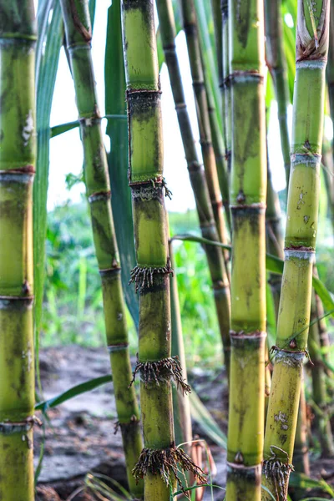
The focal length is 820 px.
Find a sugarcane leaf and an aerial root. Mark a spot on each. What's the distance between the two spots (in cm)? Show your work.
Sugarcane leaf: pixel (73, 392), depth ≈ 96.3 cm
Aerial root: pixel (166, 465), depth ≈ 75.1 cm
Offset across the image ≈ 11.3 cm
Depth offset = 96.3 − 75.1 = 21.2 cm
Total distance = √(offset across the image² + depth offset²) = √(11.3² + 21.2²) = 24.0 cm
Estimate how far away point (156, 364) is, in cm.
75.3
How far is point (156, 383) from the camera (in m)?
0.753
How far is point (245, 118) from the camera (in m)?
0.702
